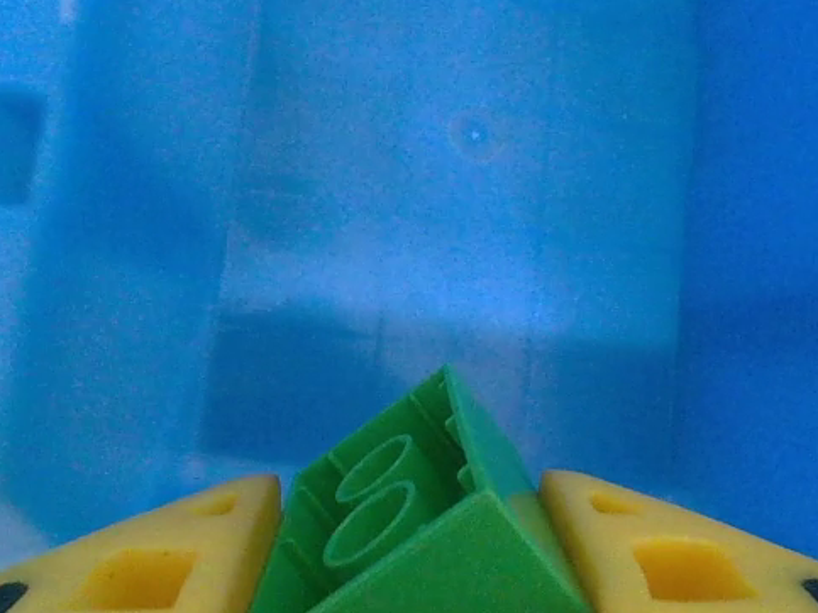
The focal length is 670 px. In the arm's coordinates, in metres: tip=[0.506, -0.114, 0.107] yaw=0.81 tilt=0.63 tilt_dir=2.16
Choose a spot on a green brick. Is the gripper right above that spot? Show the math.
Green brick: at (424, 569)
Where the gripper would land: (407, 515)
Error right in the image ≈ -0.004 m
Error up in the image ≈ 0.002 m
Image right, in the arm's axes = (cos(yaw), sin(yaw)) = (cos(0.81), sin(0.81)) = (0.689, 0.724)
Image up, in the arm's axes = (-sin(yaw), cos(yaw)) = (-0.724, 0.689)
Move = error right × image right + error up × image up = -0.004 × (0.689, 0.724) + 0.002 × (-0.724, 0.689) = (-0.004, -0.002) m
New position = tip + move = (0.506, -0.114) + (-0.004, -0.002) = (0.502, -0.116) m
Distance to move = √((-0.004)² + (-0.002)²) = 0.004 m
Lined up (within 0.02 m)? 0.004 < 0.02, so yes
